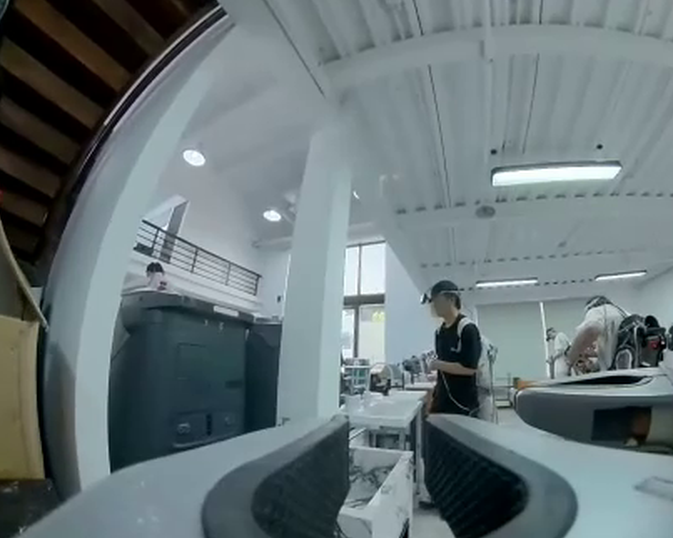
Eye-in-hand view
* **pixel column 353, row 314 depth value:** 609cm.
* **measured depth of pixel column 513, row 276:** 390cm.
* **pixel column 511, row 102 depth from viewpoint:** 140cm.
